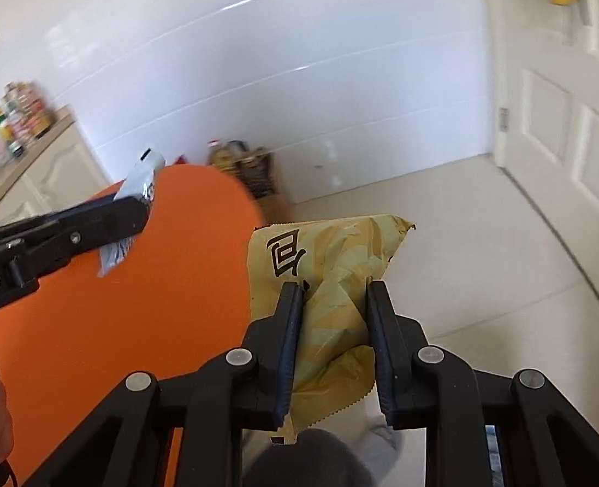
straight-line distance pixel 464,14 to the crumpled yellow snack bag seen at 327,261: 133.7 cm
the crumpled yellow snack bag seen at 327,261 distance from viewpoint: 12.0 cm
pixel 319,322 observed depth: 10.4 cm
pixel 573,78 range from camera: 62.1 cm
